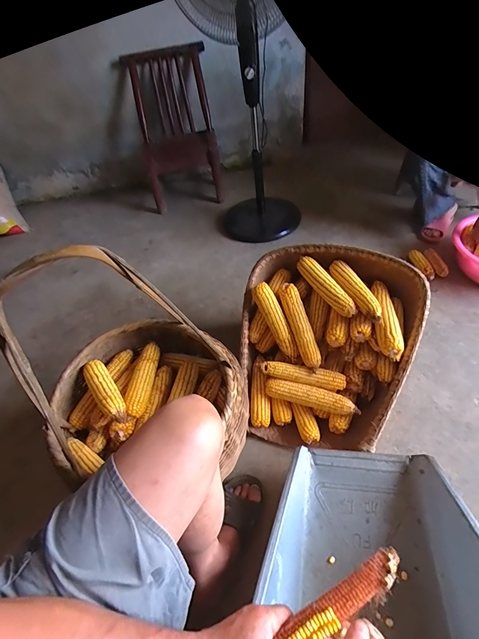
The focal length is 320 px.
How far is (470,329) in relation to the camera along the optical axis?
100.7cm

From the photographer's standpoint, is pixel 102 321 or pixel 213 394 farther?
pixel 102 321

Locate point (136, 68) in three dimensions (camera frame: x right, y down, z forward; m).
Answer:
(-0.405, -0.982, 1.255)

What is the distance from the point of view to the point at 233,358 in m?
0.712

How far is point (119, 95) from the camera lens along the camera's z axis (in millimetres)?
1280

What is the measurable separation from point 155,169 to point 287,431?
1.149 meters

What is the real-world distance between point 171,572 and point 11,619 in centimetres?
17.2

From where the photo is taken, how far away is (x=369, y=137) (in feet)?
4.470

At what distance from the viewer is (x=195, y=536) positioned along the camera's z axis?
1.511ft

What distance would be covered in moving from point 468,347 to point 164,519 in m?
0.994

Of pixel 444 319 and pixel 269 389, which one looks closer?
pixel 269 389

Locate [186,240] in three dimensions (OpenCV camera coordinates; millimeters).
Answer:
(-233, -348, 1403)

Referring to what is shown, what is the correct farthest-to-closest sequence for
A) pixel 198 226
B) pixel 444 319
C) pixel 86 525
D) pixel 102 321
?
pixel 198 226 → pixel 102 321 → pixel 444 319 → pixel 86 525

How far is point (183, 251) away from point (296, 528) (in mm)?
1069

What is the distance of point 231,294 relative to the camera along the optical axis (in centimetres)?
120.2

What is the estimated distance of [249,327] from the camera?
2.852ft

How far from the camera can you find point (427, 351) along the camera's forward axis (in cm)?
97.3

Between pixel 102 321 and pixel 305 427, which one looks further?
pixel 102 321

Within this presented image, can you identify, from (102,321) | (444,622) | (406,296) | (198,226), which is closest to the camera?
(444,622)

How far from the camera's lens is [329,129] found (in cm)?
175.3

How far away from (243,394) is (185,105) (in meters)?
1.343

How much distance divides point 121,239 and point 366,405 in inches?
47.36

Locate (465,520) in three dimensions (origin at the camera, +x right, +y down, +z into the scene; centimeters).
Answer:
(40.0, 35.5, 56.7)
